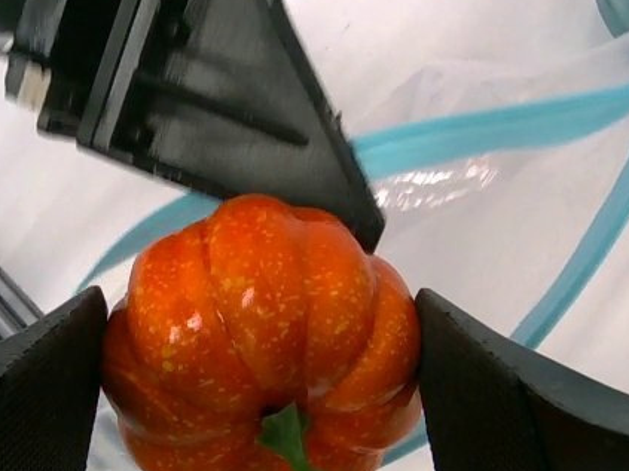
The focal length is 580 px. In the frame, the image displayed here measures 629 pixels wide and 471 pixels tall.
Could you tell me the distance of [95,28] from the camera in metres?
0.147

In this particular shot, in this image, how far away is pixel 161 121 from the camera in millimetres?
163

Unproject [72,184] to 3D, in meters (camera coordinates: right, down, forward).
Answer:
(-0.211, -0.047, 0.491)

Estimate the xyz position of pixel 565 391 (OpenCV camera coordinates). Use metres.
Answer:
(0.038, 0.023, 0.090)

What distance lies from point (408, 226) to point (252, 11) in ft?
0.853

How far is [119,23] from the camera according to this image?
0.149 metres

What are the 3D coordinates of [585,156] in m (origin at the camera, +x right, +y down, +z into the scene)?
(0.172, -0.051, 0.386)

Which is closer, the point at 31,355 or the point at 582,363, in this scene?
the point at 31,355

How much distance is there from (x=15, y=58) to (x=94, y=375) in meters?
0.082

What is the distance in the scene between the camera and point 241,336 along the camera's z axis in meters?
0.119

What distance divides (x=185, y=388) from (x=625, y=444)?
0.081 metres

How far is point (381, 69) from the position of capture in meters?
0.452

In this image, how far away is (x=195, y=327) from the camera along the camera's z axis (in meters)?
0.119

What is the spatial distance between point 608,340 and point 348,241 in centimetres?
25.9

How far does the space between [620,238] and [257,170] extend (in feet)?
0.901

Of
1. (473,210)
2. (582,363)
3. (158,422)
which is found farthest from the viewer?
(473,210)

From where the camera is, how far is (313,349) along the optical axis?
4.90 inches

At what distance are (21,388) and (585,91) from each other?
0.398 meters

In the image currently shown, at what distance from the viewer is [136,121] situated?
0.158 meters

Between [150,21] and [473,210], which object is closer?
[150,21]

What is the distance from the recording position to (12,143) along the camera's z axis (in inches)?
20.91

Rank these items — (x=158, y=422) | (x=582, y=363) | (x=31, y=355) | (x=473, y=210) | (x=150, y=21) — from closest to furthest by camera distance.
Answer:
(x=31, y=355) < (x=158, y=422) < (x=150, y=21) < (x=582, y=363) < (x=473, y=210)
